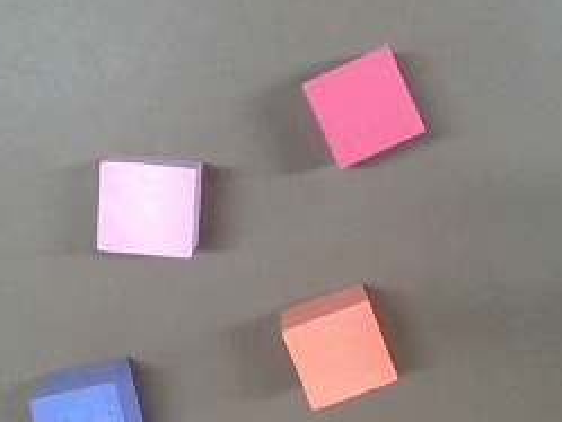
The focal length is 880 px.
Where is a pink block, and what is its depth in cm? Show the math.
Pixel: (359, 100)
Edge pixels: (344, 63), (383, 150)
Apparent span = √((383 − 344)² + (150 − 63)²) = 95 px
True span ≈ 6.0 cm
Distance = focal length × true span / apparent span = 880 × 6.0 / 95 = 55.6 cm
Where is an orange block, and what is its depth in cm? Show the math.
Pixel: (330, 332)
Edge pixels: (294, 362), (379, 331)
Apparent span = √((379 − 294)² + (362 − 331)²) = 90 px
True span ≈ 6.0 cm
Distance = focal length × true span / apparent span = 880 × 6.0 / 90 = 58.7 cm
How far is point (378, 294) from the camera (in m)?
0.642
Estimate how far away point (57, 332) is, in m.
0.649
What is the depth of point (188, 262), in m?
0.640
